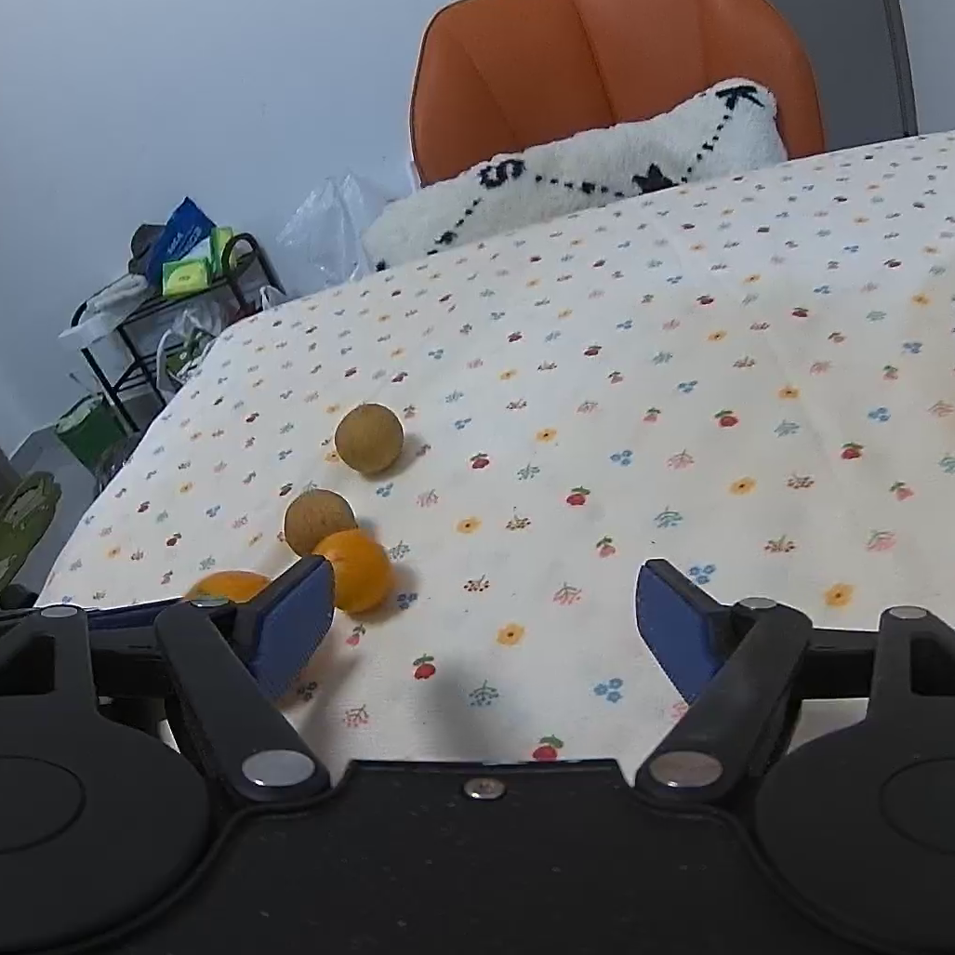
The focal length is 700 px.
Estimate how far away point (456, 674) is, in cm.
17.9
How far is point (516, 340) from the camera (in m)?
0.321
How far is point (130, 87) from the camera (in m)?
1.662
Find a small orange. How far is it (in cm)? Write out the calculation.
Position in the image: (363, 567)
Endpoints: (341, 531), (372, 607)
Span in pixels = √((372 − 341)² + (607 − 531)²) = 82 px
Physical span ≈ 2.5 cm
Distance = focal length × physical span / span in pixels = 700 × 2.5 / 82 = 21.3 cm
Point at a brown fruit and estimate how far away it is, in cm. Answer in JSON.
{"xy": [316, 512], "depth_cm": 22.7}
